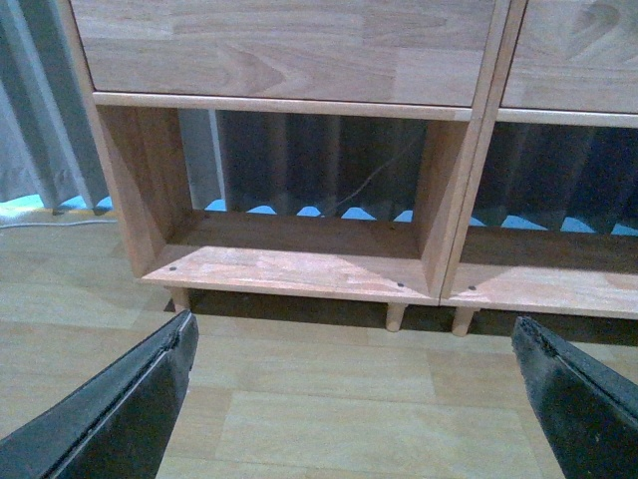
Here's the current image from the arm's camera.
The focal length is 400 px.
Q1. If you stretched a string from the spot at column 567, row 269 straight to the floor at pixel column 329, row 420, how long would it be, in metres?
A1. Approximately 0.585 m.

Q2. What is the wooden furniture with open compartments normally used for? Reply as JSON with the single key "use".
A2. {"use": "storing or displaying things"}

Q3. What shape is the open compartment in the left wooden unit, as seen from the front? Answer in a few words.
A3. Roughly rectangular

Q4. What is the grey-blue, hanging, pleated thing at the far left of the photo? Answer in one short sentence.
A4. It is a curtain.

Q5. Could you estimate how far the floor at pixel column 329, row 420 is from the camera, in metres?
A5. I'd say 0.656 m.

